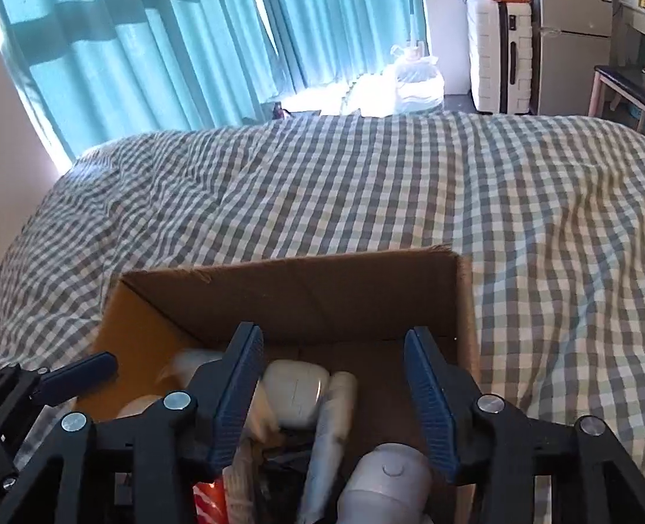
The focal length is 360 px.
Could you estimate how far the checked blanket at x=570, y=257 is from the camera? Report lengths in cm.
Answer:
24.8 centimeters
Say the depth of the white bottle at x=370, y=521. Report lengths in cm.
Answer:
13.6 centimeters
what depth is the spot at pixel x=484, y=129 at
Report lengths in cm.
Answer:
38.5 centimeters
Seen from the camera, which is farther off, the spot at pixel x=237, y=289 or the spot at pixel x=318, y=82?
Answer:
the spot at pixel x=318, y=82
